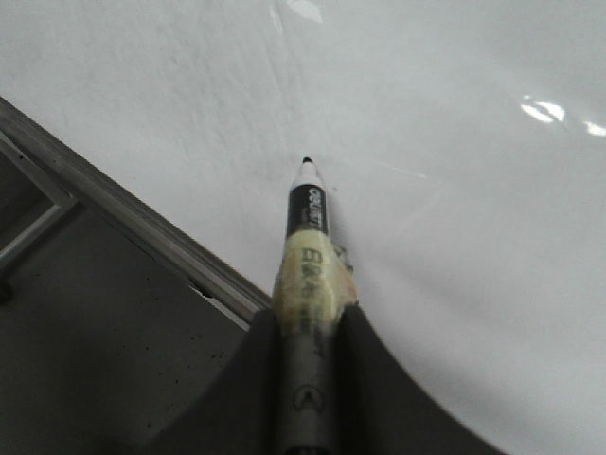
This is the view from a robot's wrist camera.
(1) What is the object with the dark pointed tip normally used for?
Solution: Writing or drawing
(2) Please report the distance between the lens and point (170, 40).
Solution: ~221mm
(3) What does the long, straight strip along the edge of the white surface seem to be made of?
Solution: Grey metal
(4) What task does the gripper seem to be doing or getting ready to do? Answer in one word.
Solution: Writing
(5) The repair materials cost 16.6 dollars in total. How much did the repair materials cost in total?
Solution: The repair materials cost 16.6 dollars in total.
